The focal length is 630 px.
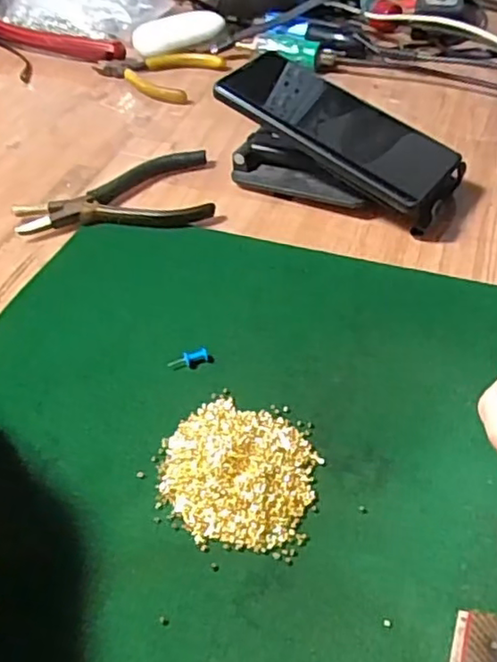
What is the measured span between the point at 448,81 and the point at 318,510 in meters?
0.42

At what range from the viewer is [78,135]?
525 mm

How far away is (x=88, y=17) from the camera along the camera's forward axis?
0.64 meters

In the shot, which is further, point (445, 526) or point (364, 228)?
point (364, 228)

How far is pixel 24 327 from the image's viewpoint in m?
0.38

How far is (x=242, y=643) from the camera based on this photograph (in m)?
0.25

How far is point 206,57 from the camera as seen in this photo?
604mm

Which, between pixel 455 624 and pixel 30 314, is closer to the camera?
pixel 455 624

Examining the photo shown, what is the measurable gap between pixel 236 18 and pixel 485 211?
0.37m

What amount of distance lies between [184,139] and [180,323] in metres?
0.21

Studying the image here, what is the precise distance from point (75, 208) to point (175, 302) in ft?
0.37

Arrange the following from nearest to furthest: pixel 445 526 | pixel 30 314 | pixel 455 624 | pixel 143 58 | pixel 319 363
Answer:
pixel 455 624 → pixel 445 526 → pixel 319 363 → pixel 30 314 → pixel 143 58

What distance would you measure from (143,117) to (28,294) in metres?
0.23

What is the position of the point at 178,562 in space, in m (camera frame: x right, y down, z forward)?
(-0.031, 0.101, 0.273)

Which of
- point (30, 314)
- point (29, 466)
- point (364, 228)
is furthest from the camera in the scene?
point (364, 228)

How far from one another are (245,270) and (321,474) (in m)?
0.15

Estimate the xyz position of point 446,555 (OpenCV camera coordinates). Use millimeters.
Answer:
(84, 95, 269)

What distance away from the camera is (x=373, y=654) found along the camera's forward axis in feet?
0.80

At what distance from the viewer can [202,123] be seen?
1.762ft

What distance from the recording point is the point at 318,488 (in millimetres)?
292

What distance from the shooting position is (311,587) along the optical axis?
26.2 cm

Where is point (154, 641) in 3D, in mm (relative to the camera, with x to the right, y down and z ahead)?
(-38, 125, 251)
